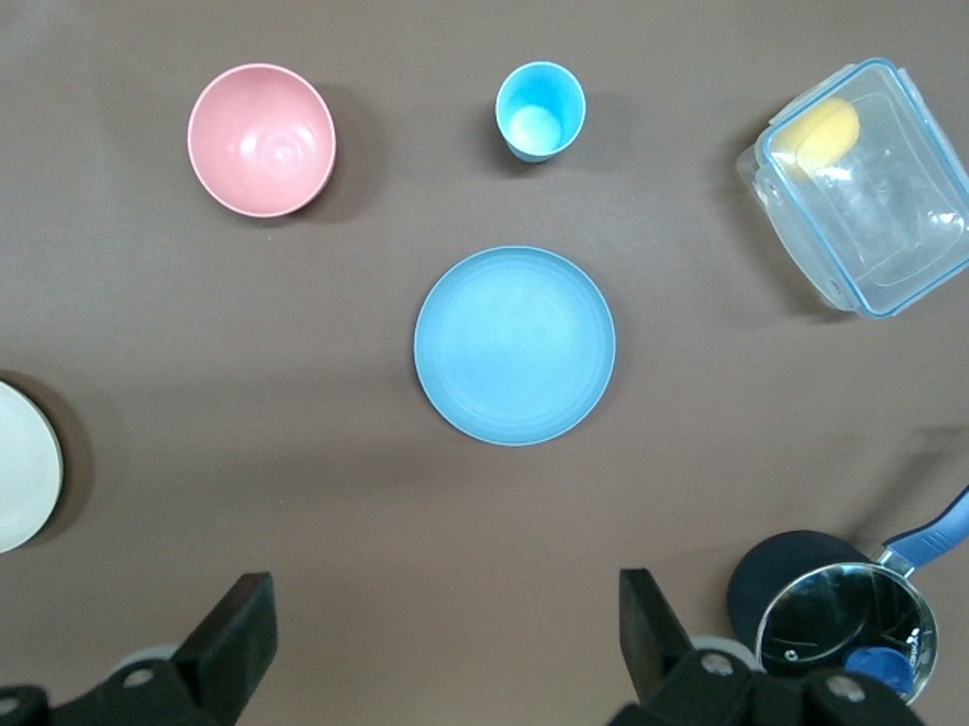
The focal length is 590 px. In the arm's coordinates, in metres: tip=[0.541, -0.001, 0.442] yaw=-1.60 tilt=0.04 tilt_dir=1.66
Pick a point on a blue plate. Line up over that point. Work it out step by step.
Blue plate: pixel (517, 333)
Going straight down, the gripper lands at: (490, 371)
Error right in the image: about 0.028 m
Error up in the image: about 0.039 m
Image right, in the arm's axes = (cos(yaw), sin(yaw)) = (cos(-1.60), sin(-1.60)) = (-0.029, -1.000)
Image up, in the arm's axes = (-sin(yaw), cos(yaw)) = (1.000, -0.029)
Move = error right * image right + error up * image up = 0.028 * (-0.029, -1.000) + 0.039 * (1.000, -0.029) = (0.038, -0.029) m
Goal = tip + move = (0.541, -0.001) + (0.038, -0.029) = (0.579, -0.030) m
Length of the move = sqrt(0.038^2 + (-0.029)^2) = 0.048 m
Already lined up (within 0.02 m)? 0.048 >= 0.02, so no
